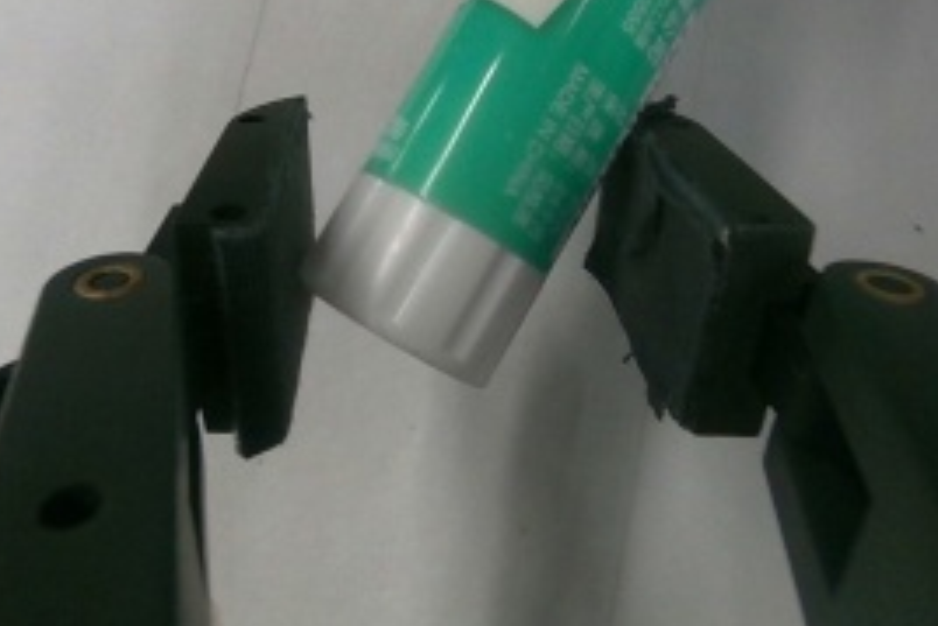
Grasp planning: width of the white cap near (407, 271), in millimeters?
Approx. 14 millimeters

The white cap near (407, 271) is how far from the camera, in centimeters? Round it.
Approx. 8 centimeters

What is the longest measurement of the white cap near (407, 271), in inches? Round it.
Approx. 1 inch

